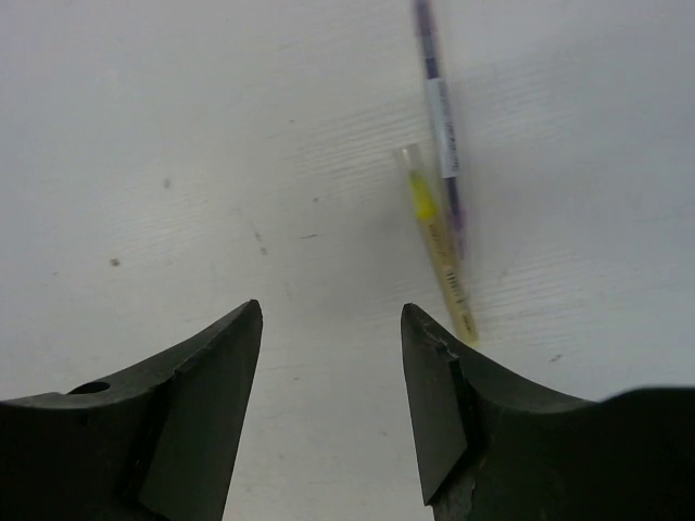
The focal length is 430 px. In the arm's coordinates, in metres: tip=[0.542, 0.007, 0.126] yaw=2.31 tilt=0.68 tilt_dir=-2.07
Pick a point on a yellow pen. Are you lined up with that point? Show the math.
Yellow pen: pixel (445, 263)
Going straight down, the gripper lands at: (383, 253)
Offset right in the image: about 0.036 m
Offset up in the image: about -0.003 m
Image right, in the arm's axes = (cos(yaw), sin(yaw)) = (cos(2.31), sin(2.31)) = (-0.674, 0.739)
Image up, in the arm's axes = (-sin(yaw), cos(yaw)) = (-0.739, -0.674)
Move = offset right * image right + offset up * image up = 0.036 * (-0.674, 0.739) + (-0.003) * (-0.739, -0.674) = (-0.022, 0.029) m
New position = tip + move = (0.542, 0.007) + (-0.022, 0.029) = (0.520, 0.036) m
Length of the move = sqrt((-0.022)^2 + 0.029^2) = 0.036 m
Lined up (within 0.02 m)? 0.036 >= 0.02, so no
